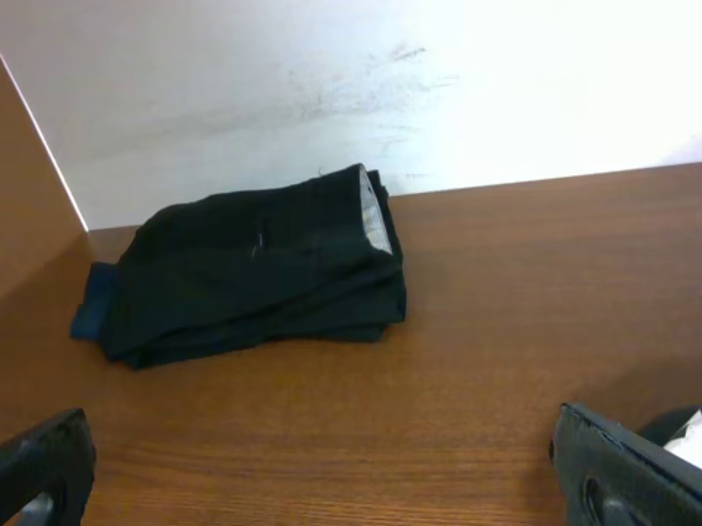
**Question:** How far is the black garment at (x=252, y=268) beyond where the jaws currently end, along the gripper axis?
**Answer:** 11.4 inches

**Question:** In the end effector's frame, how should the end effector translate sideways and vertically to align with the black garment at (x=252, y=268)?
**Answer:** 2.5 inches left, 4.2 inches down

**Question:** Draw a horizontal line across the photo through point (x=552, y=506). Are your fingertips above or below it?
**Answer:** above

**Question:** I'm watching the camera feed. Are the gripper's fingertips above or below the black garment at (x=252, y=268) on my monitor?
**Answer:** below

